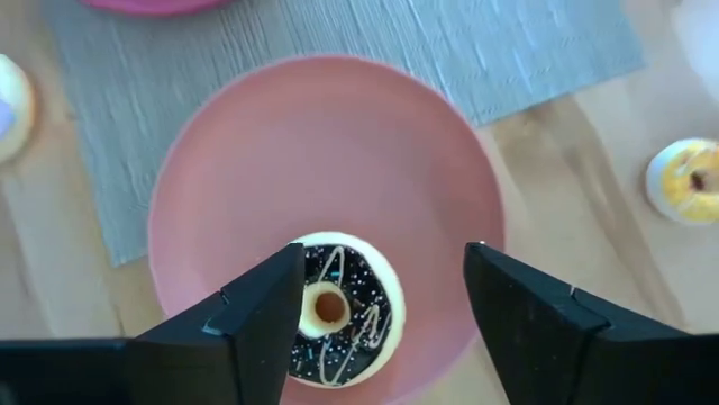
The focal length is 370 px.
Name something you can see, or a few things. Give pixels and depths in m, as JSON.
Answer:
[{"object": "chocolate donut", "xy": [338, 309], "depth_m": 0.196}]

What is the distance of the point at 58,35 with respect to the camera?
248mm

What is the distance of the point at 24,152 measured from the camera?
0.242 metres

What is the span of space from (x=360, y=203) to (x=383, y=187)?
1.7 cm

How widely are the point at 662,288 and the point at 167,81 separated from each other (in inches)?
13.16

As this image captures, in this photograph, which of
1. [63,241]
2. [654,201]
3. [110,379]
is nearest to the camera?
[110,379]

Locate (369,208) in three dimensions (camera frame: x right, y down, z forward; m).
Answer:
(0.006, 0.004, 0.224)

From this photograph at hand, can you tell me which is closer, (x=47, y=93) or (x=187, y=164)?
(x=187, y=164)

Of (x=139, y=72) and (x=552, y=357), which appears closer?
(x=552, y=357)

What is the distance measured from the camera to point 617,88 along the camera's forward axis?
0.740 feet

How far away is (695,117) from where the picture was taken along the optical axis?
222 mm

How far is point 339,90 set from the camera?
0.709ft

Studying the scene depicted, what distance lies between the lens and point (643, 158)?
0.726 ft

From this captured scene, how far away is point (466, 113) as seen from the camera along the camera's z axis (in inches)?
9.01

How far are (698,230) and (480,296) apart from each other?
20.9 centimetres

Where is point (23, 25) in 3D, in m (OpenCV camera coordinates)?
(-0.230, -0.122, 0.249)

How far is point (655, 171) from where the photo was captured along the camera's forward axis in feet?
0.682

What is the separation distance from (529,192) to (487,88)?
7.0 cm
